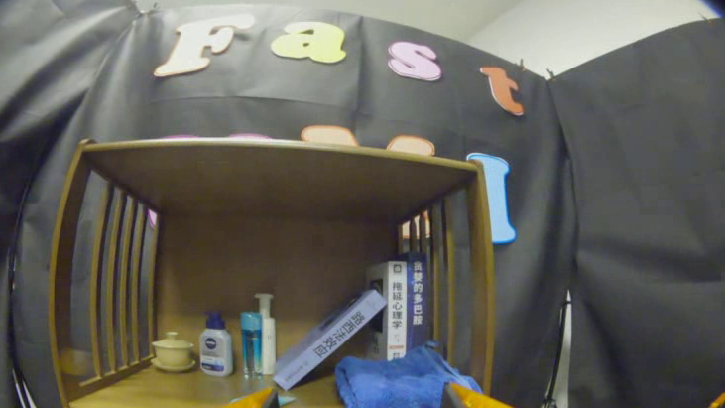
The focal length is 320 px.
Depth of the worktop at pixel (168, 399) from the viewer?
12.4 inches
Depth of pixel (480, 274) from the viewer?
15.0 inches
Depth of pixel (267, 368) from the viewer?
20.1 inches
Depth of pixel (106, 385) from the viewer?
11.6 inches
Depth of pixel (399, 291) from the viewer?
20.4 inches
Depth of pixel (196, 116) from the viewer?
28.3 inches
